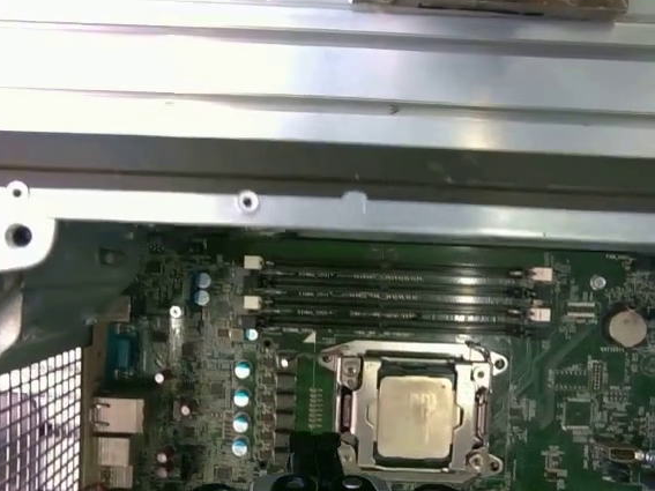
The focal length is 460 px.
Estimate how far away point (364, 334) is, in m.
0.248
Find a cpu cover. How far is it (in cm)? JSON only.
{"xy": [354, 414], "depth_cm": 24.3}
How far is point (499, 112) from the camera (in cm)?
27.3
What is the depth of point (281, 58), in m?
0.271
